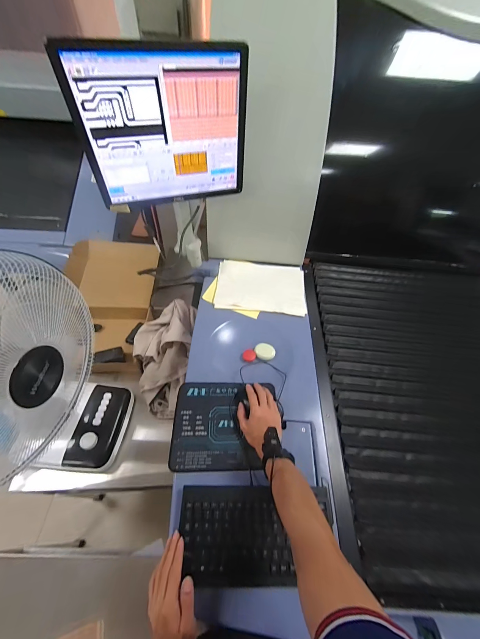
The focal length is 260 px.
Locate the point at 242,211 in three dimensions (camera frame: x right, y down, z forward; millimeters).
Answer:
(9, -385, 914)

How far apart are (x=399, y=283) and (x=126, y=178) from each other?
0.967 m

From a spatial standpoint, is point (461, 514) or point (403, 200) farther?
point (403, 200)

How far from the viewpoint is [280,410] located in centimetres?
64.6

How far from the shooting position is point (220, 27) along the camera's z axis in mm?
652

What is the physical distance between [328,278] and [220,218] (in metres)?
0.473

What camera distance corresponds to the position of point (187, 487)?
52.4cm

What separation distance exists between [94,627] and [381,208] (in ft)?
6.254

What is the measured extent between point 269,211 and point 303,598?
92.7 cm

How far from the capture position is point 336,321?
85.5 centimetres

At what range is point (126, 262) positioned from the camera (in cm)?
124.5

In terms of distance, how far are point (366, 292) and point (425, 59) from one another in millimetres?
1299

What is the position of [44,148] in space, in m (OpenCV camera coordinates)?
(-1.287, -1.127, 1.687)

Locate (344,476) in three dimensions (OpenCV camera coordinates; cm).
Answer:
(23.3, 35.2, 57.5)

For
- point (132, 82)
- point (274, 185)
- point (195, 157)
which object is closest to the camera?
point (132, 82)

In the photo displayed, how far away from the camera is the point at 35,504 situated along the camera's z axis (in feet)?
3.928

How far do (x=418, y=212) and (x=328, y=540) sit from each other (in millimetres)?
1453

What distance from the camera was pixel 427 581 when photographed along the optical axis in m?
0.496

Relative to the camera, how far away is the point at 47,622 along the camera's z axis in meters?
0.642

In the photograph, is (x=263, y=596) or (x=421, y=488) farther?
(x=421, y=488)

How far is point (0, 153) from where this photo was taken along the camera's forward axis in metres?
1.542

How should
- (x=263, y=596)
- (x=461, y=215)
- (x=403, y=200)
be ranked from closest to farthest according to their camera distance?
(x=263, y=596), (x=461, y=215), (x=403, y=200)

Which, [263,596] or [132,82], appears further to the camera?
[132,82]
